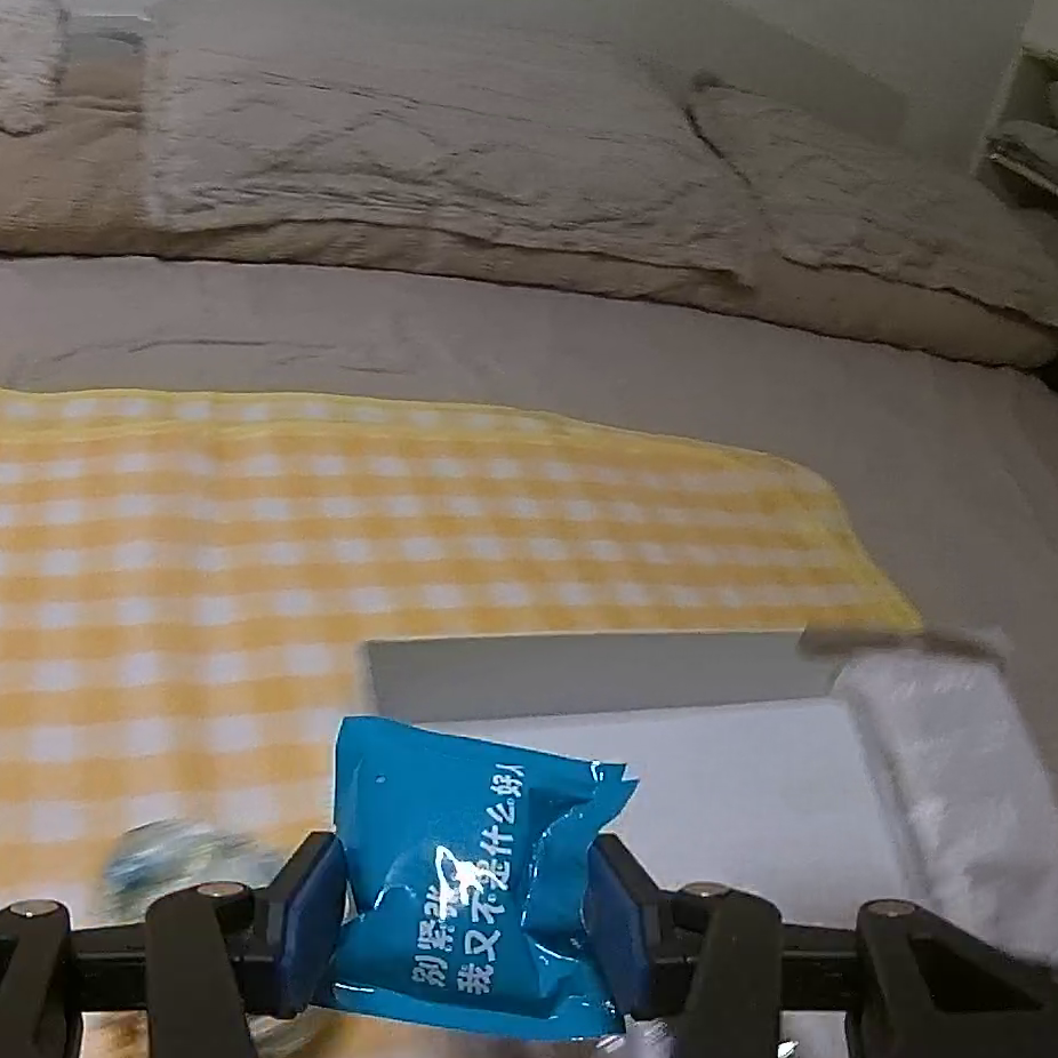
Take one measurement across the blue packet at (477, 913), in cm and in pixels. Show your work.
Real size ≈ 5.2 cm
Endpoints: (470, 1030), (488, 743)
Apparent size = √((488 - 470)² + (1030 - 743)²) = 288 px
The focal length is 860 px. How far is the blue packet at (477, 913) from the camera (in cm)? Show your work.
Depth = focal length × real size / apparent size = 860 × 5.2 / 288 = 15.5 cm
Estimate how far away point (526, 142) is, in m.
0.807
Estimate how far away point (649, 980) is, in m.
0.100
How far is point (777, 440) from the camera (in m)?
0.714
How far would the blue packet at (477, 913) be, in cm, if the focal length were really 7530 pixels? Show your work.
Depth = focal length × real size / apparent size = 7530 × 5.2 / 288 = 136.0 cm
